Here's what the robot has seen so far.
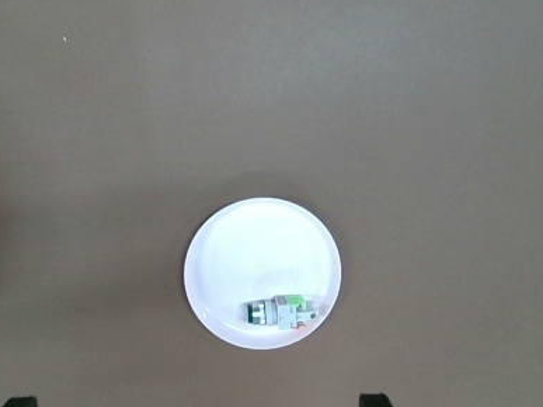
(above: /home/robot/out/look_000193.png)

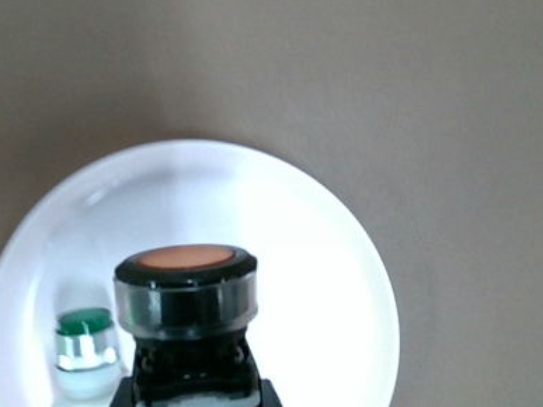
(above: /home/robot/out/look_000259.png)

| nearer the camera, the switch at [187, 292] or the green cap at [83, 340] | switch |
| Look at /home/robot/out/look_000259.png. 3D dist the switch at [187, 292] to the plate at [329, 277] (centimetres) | 13.8 |
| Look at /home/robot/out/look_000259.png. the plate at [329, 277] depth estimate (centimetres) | 25.2 |
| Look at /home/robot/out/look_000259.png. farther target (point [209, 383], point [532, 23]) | point [532, 23] |
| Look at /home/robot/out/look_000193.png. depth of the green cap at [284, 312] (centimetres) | 64.6 |
